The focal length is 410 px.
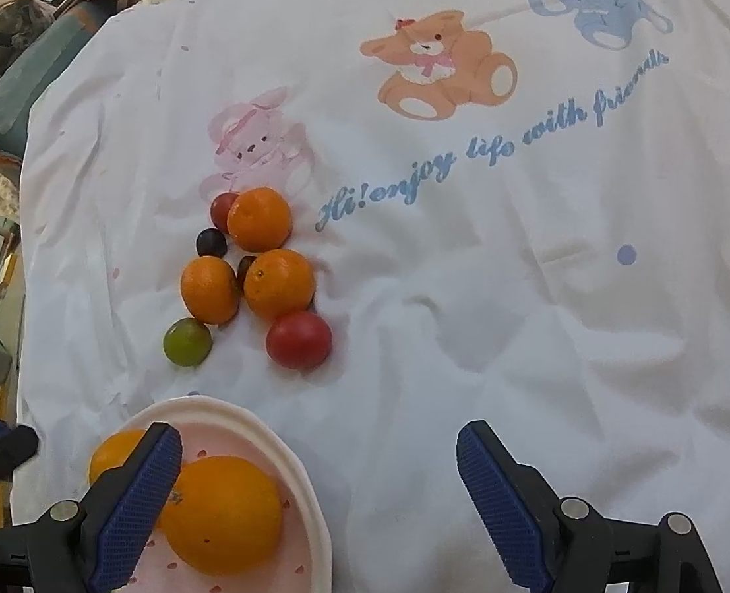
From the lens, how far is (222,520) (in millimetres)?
154

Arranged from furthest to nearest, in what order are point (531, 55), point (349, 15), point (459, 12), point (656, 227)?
1. point (349, 15)
2. point (459, 12)
3. point (531, 55)
4. point (656, 227)

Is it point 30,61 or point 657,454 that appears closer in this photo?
point 657,454

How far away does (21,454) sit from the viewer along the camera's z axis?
0.427 feet

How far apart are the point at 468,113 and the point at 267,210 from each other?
0.482ft

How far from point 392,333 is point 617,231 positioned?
13.0 cm

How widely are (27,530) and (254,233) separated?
0.718 ft

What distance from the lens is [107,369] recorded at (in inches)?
10.63

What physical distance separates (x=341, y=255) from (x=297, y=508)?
144 millimetres

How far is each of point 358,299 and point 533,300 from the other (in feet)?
0.311

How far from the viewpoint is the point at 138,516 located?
7.5cm

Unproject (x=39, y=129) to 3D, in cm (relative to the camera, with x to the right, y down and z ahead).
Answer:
(-44.4, -24.7, 39.9)

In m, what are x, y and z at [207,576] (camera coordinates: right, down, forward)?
(-0.088, 0.163, 0.182)

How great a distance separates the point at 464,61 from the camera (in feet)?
0.851

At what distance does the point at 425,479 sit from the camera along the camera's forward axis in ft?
0.542

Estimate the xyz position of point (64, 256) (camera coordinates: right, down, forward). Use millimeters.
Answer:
(-316, -48, 345)

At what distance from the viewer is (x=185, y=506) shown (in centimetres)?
15.8

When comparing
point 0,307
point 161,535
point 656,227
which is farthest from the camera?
point 0,307

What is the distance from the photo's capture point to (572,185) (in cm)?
19.7

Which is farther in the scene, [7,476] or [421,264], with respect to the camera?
[421,264]

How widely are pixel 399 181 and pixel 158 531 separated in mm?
270

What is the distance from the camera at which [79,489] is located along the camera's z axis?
0.745ft

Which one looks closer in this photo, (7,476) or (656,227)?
(7,476)
